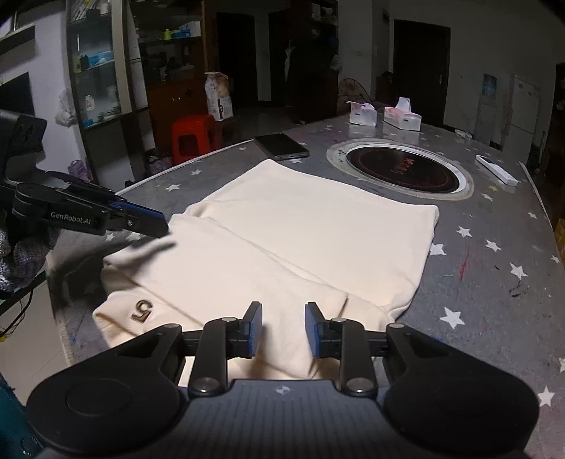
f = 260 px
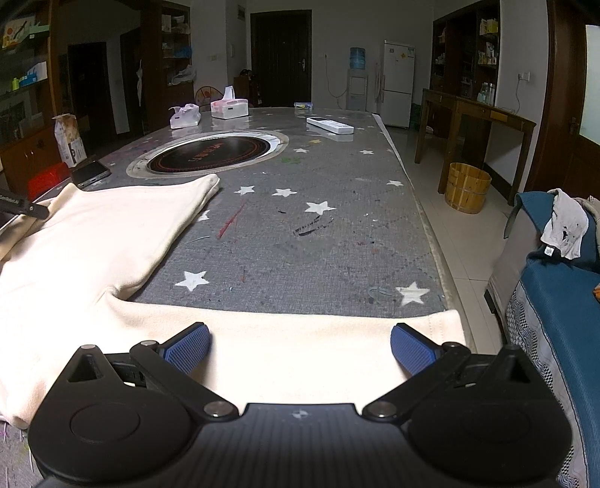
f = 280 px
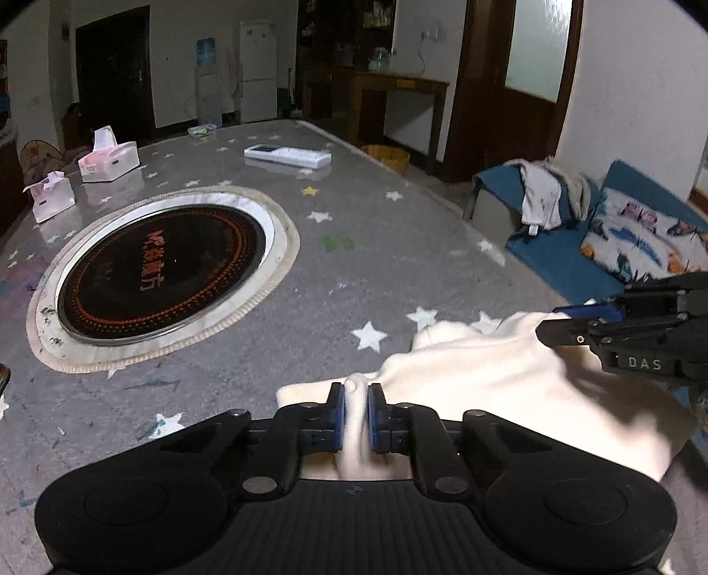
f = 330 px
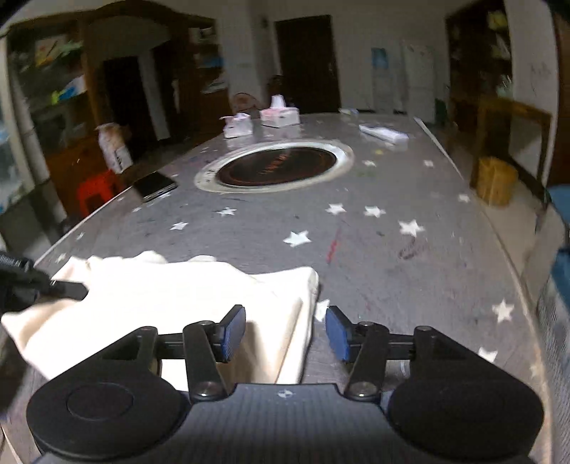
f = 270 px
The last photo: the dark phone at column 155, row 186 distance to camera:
0.5 metres
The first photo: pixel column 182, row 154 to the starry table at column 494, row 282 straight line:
2.1 metres
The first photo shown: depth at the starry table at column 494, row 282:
0.2 metres
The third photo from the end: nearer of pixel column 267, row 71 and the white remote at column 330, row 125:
the white remote at column 330, row 125
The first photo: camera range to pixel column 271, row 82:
4.3 metres
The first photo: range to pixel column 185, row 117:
2.0 metres
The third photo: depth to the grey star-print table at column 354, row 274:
0.3 metres
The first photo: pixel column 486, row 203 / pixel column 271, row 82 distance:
5.0 metres
